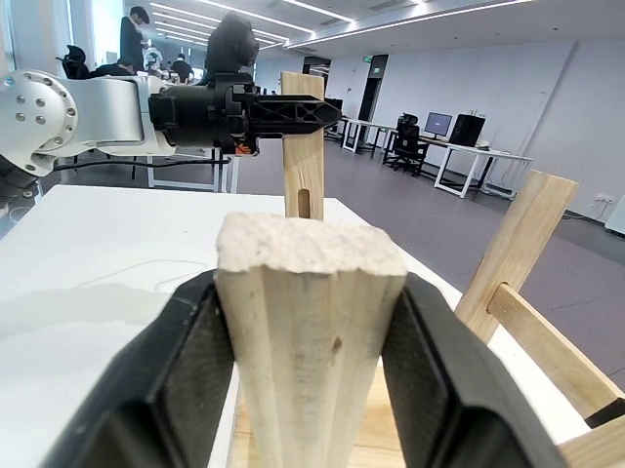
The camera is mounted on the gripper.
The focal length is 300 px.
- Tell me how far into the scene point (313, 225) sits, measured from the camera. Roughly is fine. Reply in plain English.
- Estimated at 0.08 m.
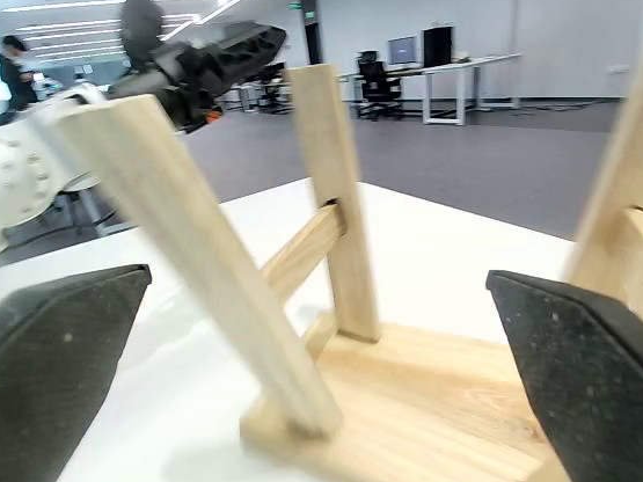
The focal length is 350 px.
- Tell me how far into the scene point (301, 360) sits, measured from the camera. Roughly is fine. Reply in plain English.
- Estimated at 0.19 m.
